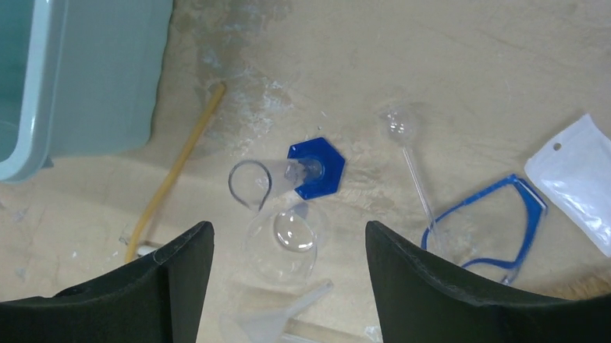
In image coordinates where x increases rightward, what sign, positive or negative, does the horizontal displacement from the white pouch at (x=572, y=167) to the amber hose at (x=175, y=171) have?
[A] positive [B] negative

B

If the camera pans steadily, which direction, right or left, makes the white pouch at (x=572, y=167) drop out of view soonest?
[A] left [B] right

A

